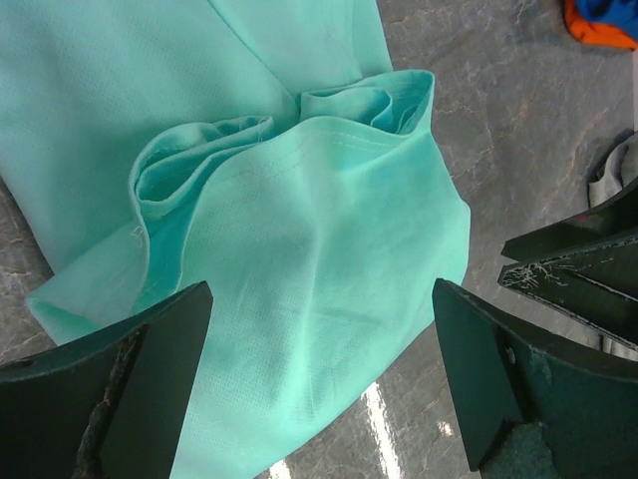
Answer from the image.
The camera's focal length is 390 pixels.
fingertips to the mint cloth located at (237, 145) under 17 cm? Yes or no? Yes
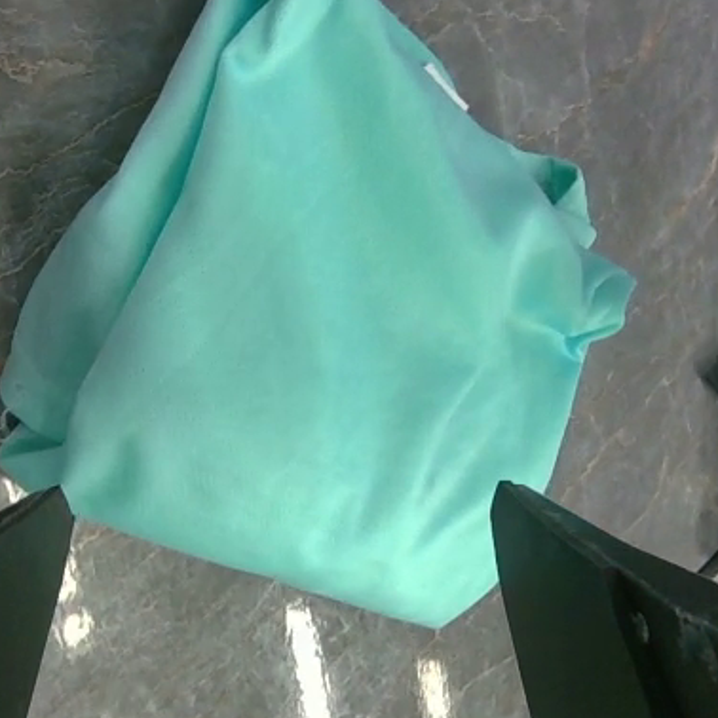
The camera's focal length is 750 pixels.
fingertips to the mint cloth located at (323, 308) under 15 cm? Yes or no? Yes
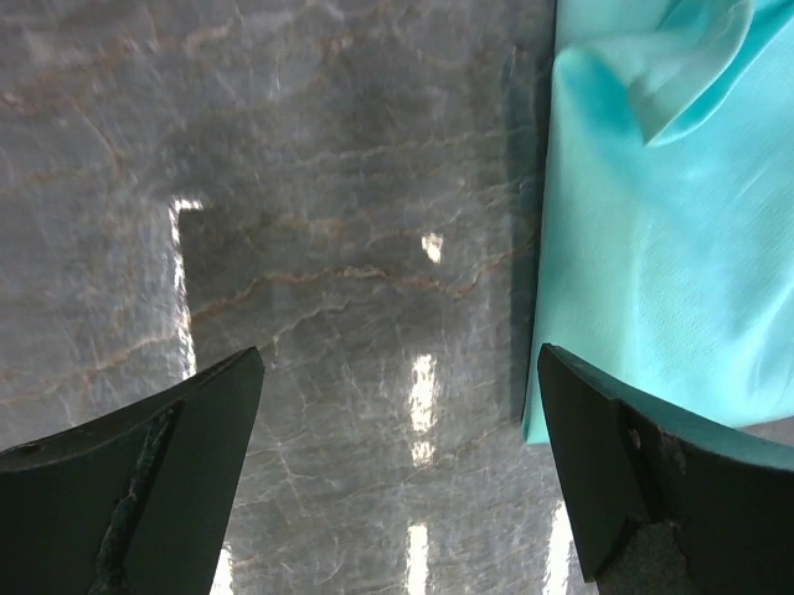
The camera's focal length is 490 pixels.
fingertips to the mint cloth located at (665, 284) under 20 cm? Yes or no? Yes
